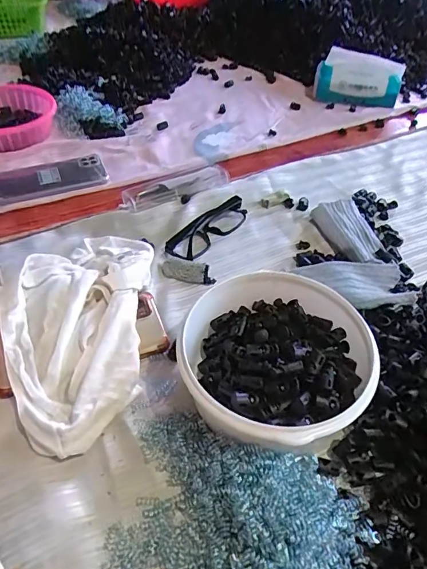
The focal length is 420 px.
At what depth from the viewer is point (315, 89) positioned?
0.831 meters

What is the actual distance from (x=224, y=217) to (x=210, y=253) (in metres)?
0.068

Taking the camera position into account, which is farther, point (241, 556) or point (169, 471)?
point (169, 471)

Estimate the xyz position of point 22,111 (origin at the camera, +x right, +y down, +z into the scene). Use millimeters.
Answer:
(-430, -389, 949)

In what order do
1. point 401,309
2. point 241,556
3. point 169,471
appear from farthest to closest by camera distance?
point 401,309
point 169,471
point 241,556

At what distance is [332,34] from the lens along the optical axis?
1.046 m

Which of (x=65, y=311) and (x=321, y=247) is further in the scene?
(x=321, y=247)

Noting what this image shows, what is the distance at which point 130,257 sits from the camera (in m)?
0.463

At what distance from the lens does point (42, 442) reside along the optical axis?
34.7 centimetres

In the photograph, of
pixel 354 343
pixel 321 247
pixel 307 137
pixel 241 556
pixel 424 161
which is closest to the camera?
pixel 241 556

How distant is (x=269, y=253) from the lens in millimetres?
549

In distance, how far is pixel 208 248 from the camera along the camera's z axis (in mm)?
559

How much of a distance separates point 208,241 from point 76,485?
335 millimetres

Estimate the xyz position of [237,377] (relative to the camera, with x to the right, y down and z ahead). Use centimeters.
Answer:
(2.0, 7.7, 35.1)

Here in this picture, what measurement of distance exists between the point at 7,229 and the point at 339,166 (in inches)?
21.06

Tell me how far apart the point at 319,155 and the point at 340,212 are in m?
0.220

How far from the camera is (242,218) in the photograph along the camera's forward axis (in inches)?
23.30

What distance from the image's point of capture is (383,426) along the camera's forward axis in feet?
1.163

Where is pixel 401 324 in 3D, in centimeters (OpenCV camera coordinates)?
(18.7, 4.0, 42.1)

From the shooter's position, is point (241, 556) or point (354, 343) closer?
point (241, 556)

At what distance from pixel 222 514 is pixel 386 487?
0.418 ft

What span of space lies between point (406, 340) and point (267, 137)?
51.4cm

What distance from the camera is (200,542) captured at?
0.310 meters
